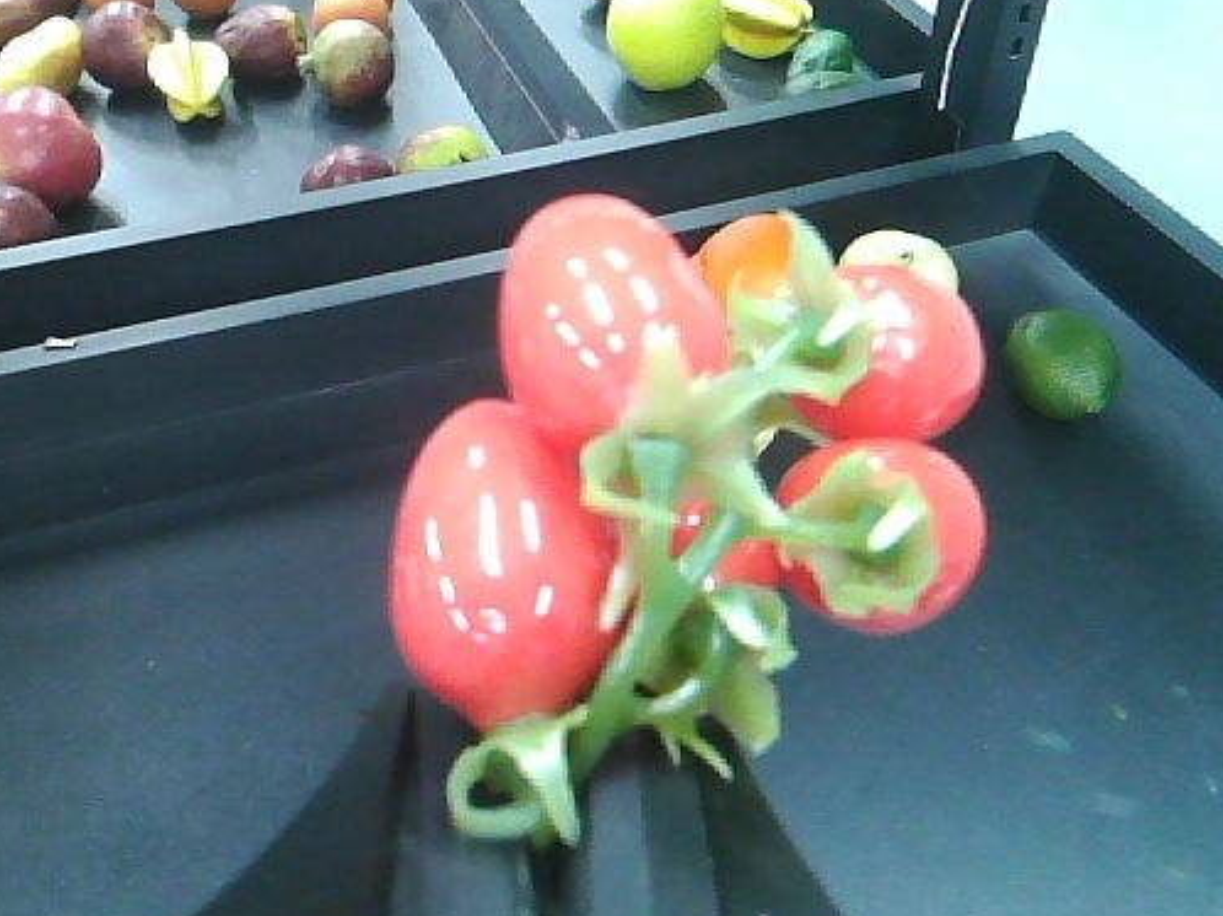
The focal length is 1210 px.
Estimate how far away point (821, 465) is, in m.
0.116
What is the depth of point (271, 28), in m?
1.163
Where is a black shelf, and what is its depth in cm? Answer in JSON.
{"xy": [1165, 720], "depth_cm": 64.5}
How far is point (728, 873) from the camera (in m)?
0.090
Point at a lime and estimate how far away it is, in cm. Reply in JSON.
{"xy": [1064, 359], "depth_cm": 78.0}
